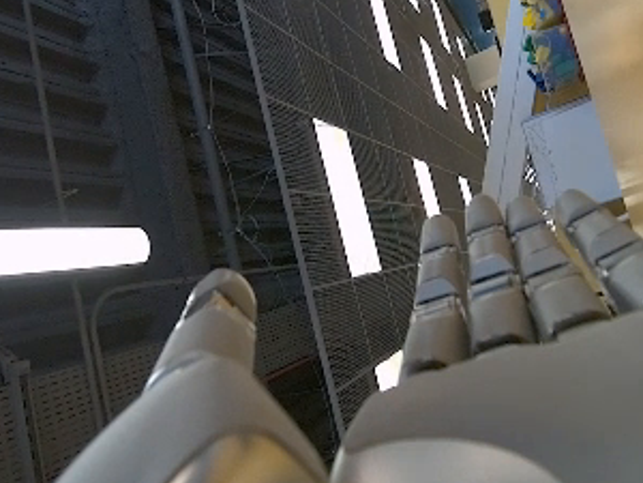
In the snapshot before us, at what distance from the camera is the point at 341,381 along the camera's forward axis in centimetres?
326.6

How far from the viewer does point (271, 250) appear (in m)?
3.779

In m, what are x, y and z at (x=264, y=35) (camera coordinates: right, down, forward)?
(-0.398, -1.377, 3.452)

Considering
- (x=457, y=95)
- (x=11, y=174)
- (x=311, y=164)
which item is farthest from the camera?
(x=457, y=95)

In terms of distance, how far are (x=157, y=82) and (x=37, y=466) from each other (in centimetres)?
255.4

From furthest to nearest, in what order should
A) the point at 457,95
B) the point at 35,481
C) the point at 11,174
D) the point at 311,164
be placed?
1. the point at 457,95
2. the point at 311,164
3. the point at 11,174
4. the point at 35,481

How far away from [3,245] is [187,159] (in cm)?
206.9

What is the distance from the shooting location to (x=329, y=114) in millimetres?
4008

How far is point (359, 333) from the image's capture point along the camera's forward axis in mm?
3602

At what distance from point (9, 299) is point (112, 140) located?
5.136 ft

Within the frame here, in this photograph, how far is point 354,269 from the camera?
3.791 metres

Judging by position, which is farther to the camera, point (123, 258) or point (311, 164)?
point (311, 164)

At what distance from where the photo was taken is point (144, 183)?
3.488 m

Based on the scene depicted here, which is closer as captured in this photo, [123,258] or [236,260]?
[123,258]

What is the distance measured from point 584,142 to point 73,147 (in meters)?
3.994

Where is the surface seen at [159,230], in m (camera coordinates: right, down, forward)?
(-1.097, -0.076, 3.407)

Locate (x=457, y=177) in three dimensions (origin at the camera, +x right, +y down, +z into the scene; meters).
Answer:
(1.785, -0.776, 6.008)

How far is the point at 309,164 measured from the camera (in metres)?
3.584

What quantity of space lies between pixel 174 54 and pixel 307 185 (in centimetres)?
149.6

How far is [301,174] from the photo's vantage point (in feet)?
11.303

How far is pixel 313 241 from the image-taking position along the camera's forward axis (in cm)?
338.1

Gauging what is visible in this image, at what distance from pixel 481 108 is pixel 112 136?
14.338 ft

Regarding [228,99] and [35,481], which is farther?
[228,99]
